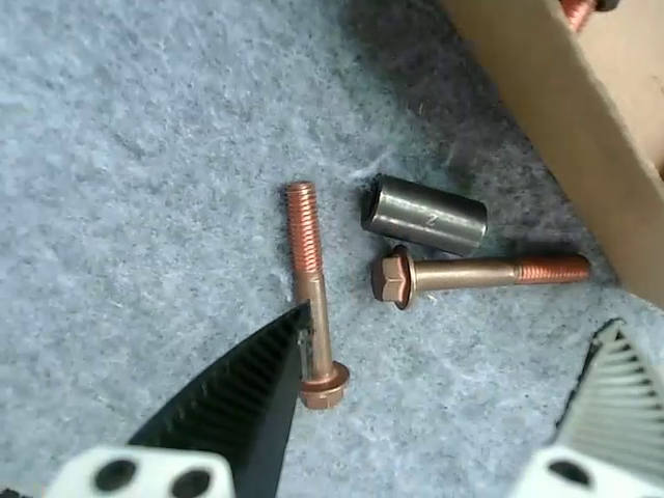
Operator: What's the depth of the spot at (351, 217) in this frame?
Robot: 15.0 centimetres
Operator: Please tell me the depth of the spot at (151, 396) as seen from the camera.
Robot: 16.2 centimetres
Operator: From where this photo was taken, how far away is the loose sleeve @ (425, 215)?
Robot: 13.7 centimetres
